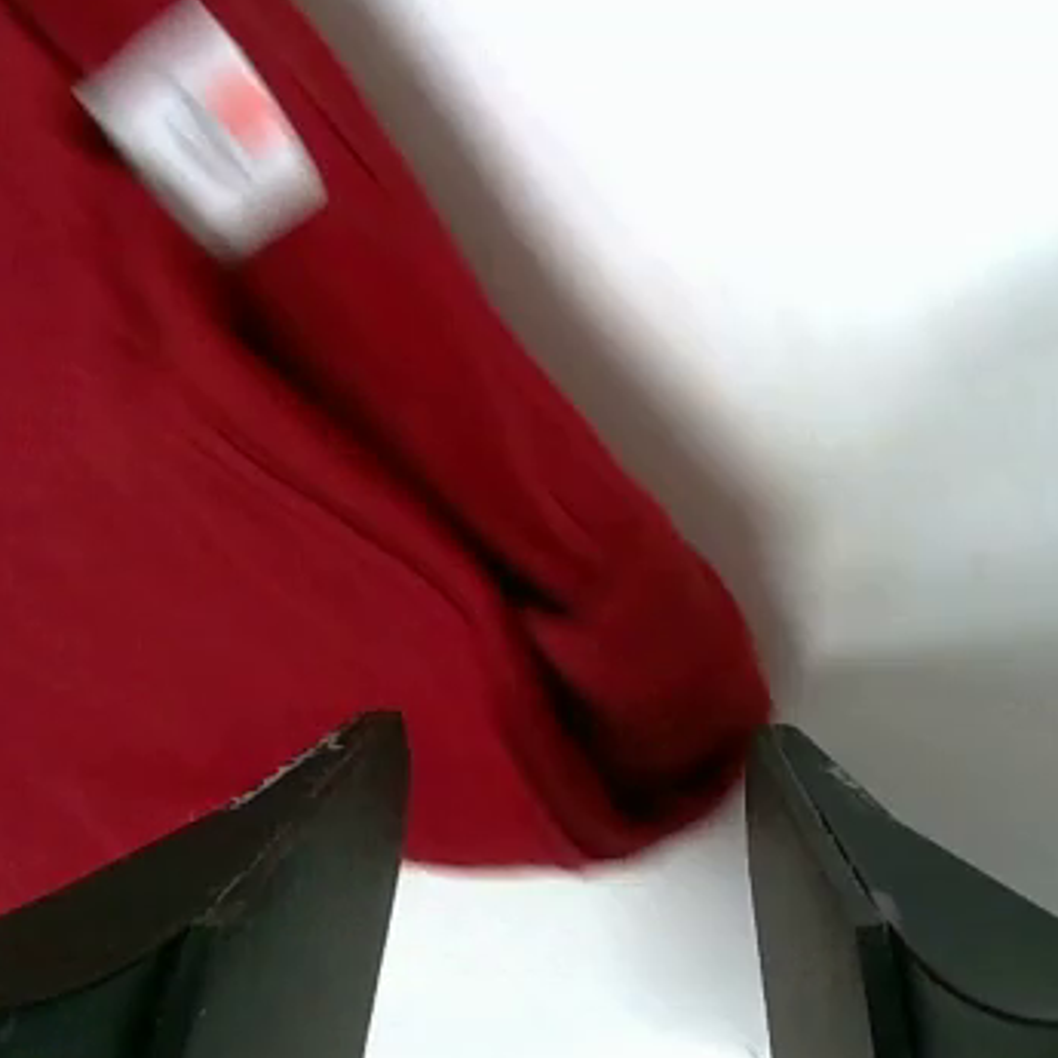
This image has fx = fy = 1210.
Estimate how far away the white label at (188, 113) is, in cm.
16.0
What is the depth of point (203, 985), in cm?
7.9
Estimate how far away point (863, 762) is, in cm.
16.1
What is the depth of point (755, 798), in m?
0.138
